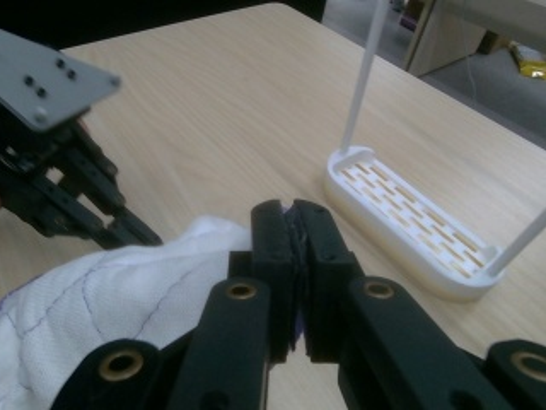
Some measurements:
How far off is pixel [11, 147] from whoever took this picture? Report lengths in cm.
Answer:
20.4 centimeters.
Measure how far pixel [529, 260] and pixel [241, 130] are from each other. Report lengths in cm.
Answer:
28.9 centimeters.
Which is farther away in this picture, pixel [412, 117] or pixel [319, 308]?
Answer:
Pixel [412, 117].
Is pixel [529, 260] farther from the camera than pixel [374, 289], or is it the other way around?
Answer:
Pixel [529, 260].
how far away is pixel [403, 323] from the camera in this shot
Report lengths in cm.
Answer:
6.2 centimeters.
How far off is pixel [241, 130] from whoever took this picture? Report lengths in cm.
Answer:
39.7 centimeters.
